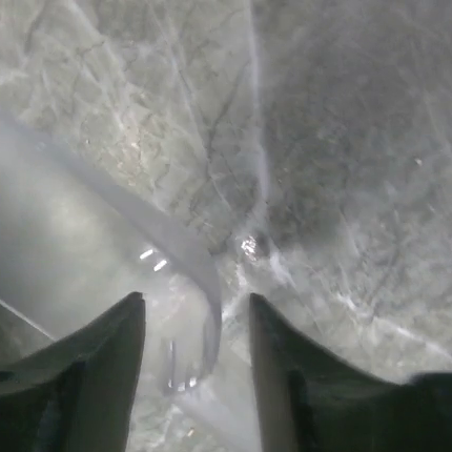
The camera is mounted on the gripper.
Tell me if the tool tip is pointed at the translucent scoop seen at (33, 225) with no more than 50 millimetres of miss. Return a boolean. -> False
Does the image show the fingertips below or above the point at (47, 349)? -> The fingertips appear above the point at (47, 349) in the image.
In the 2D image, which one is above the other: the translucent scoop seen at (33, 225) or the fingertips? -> The translucent scoop seen at (33, 225) appears above the fingertips in the 2D image.
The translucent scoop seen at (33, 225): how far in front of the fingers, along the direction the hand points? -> 3.8 centimetres or so.
